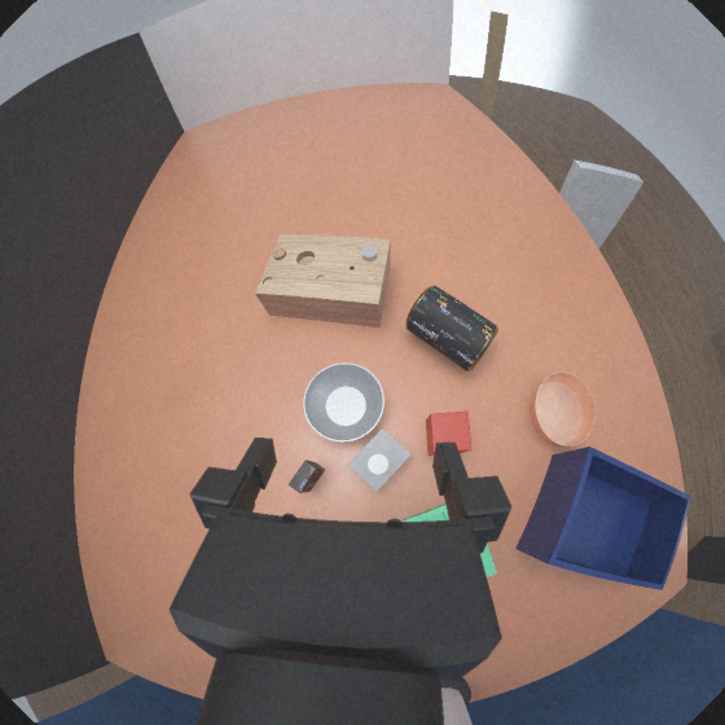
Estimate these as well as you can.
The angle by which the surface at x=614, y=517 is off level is 0 deg.
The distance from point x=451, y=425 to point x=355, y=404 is 5 inches.
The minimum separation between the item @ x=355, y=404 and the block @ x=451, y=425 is 2 inches.
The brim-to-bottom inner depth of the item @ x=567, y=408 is 1 inch.
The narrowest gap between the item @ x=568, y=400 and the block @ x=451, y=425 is 4 inches.
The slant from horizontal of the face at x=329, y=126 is 0 deg.
